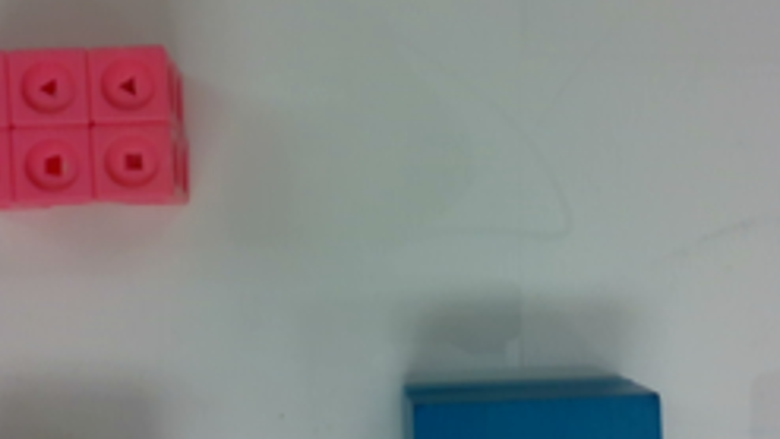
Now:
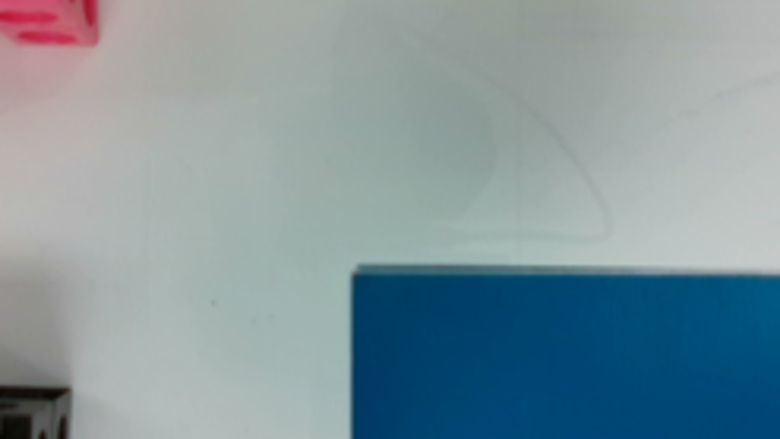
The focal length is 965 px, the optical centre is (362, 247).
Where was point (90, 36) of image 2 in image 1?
[183, 198]
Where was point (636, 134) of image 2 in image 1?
[638, 275]
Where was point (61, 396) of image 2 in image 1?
out of view
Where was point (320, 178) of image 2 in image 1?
[372, 313]
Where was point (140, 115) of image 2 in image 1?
[223, 261]
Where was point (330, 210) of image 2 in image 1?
[380, 339]
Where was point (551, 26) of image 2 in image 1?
[567, 185]
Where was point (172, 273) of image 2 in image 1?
[248, 393]
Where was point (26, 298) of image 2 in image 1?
[127, 415]
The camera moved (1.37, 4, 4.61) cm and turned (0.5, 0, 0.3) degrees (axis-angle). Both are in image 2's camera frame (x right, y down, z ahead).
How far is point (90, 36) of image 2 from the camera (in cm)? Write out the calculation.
Same point in image 1: (183, 198)
Lens distortion: small
Without the rotation = (183, 198) rotated by (-0.5, 0, -0.3) degrees = (183, 207)
Disparity in y = 207 - 36 = 171 px
Pixels from centre = 207 - 247 = -40 px
Depth = (focal length * move down - pixels from centre * move ahead) / disparity = (965 * 4 - (-40) * 4.61) / 171 = (3860 - (-184.4)) / 171 = 4044.4 / 171 = 23.7 cm
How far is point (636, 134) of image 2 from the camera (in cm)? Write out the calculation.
Same point in image 1: (638, 275)
Lens distortion: small
Without the rotation = (638, 275) rotated by (-0.5, 0, -0.3) degrees = (638, 282)
Disparity in y = 282 - 134 = 148 px
Pixels from centre = 282 - 247 = 35 px
Depth = (focal length * move down - pixels from centre * move ahead) / disparity = (965 * 4 - 35 * 4.61) / 148 = (3860 - 161.35) / 148 = 3698.65 / 148 = 25.0 cm
